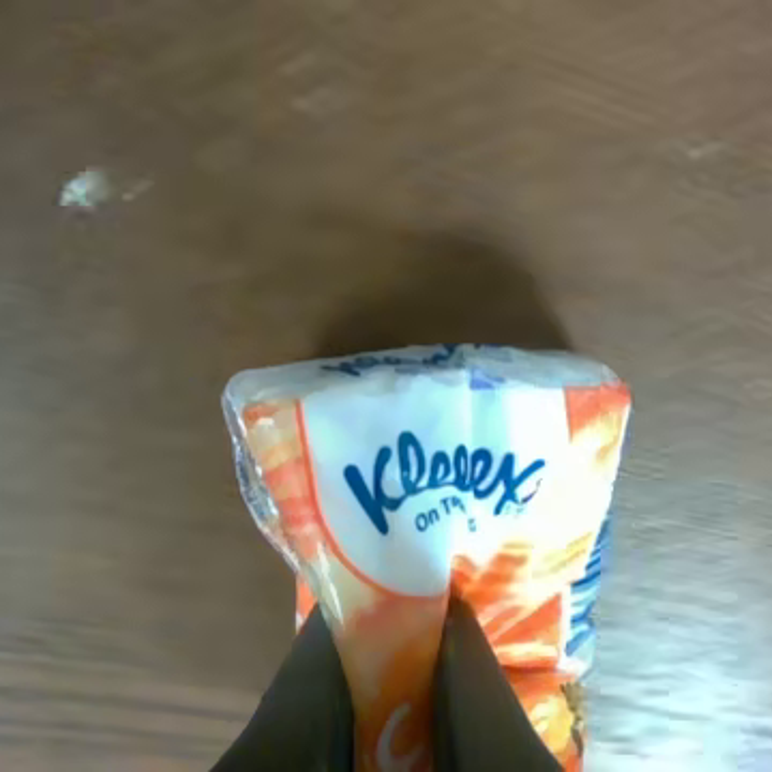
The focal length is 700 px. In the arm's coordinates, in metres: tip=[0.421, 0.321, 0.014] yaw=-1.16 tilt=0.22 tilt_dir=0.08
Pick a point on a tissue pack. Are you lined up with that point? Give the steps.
Tissue pack: at (427, 483)
Where the gripper would land: (386, 638)
Offset right in the image ~ 0.003 m
Offset up in the image ~ 0.028 m
Image right, in the arm's axes = (cos(yaw), sin(yaw)) = (cos(-1.16), sin(-1.16)) = (0.399, -0.917)
Image up, in the arm's axes = (-sin(yaw), cos(yaw)) = (0.917, 0.399)
Move = offset right * image right + offset up * image up = 0.003 * (0.399, -0.917) + 0.028 * (0.917, 0.399) = (0.027, 0.008) m
Target = tip + move = (0.421, 0.321) + (0.027, 0.008) = (0.448, 0.329) m
Distance to move = sqrt(0.027**2 + 0.008**2) = 0.028 m
Lined up (within 0.02 m)? 0.028 >= 0.02, so no
